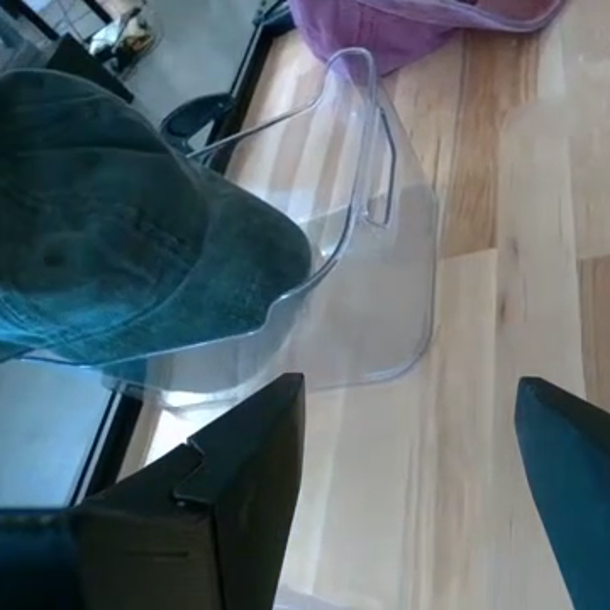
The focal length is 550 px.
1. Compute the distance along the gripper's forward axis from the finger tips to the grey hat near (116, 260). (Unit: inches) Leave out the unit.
7.1
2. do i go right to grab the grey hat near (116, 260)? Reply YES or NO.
NO.
